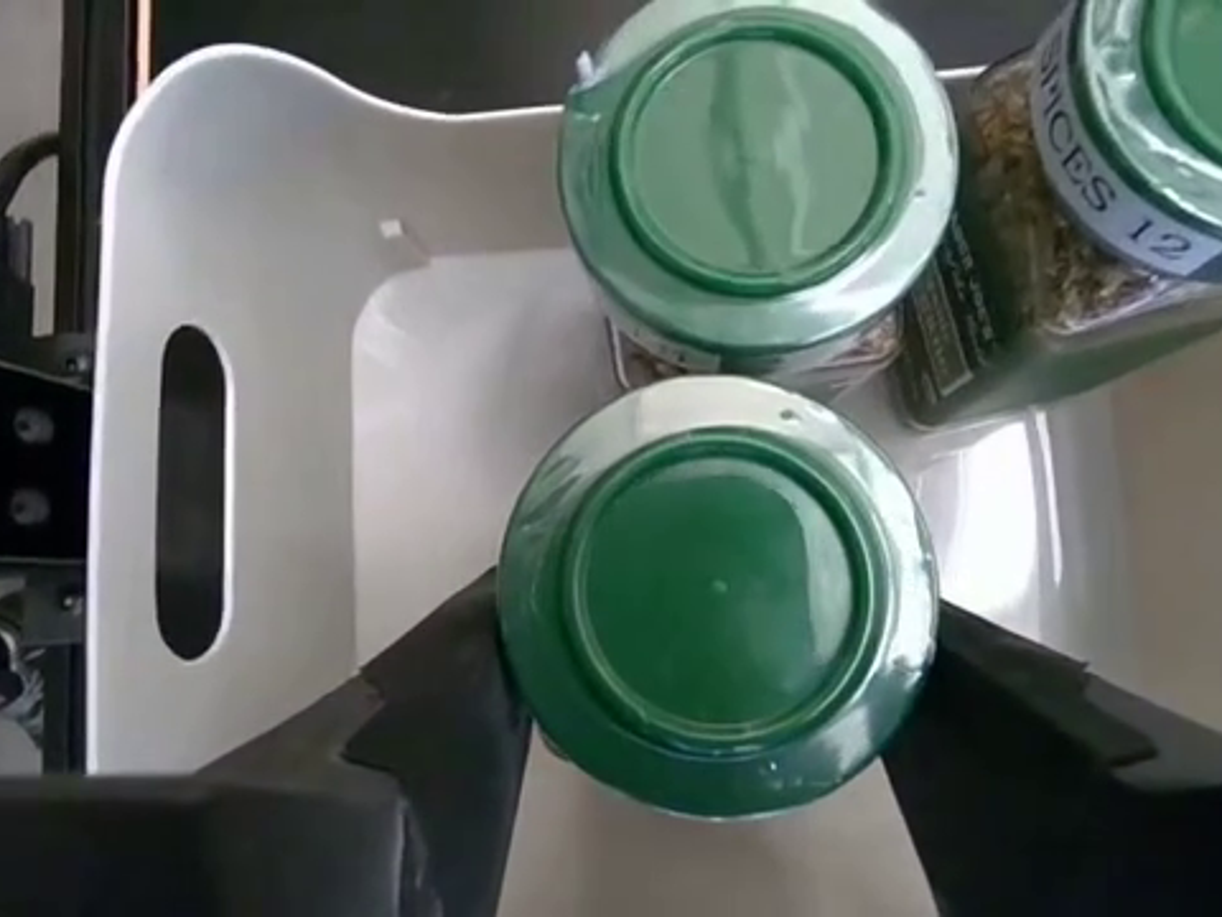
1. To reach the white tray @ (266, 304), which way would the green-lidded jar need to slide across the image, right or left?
left
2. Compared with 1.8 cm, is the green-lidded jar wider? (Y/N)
Y
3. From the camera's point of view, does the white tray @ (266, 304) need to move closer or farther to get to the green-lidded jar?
closer
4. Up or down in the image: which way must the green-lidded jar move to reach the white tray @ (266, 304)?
up
